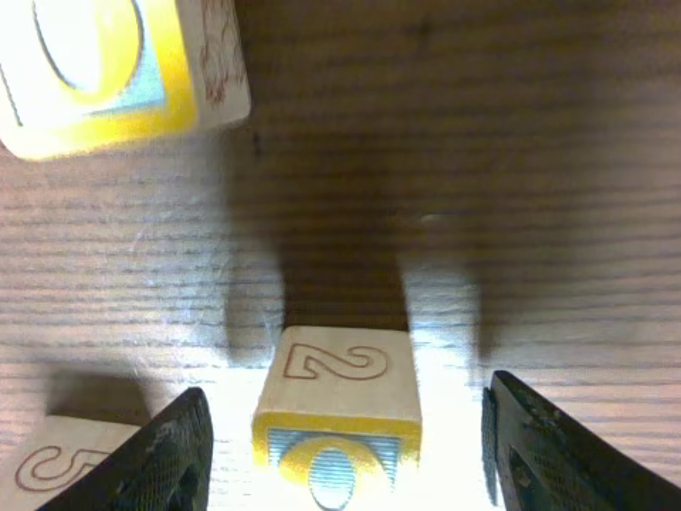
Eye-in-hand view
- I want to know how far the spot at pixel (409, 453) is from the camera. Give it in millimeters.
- Maybe 79 millimeters.
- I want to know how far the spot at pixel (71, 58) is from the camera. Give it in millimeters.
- Maybe 61 millimeters.
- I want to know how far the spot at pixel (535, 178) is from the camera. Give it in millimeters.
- Maybe 92 millimeters.
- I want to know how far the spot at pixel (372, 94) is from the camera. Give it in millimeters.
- Maybe 88 millimeters.
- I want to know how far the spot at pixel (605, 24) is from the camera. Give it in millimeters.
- Maybe 82 millimeters.
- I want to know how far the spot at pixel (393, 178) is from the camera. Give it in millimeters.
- Maybe 93 millimeters.
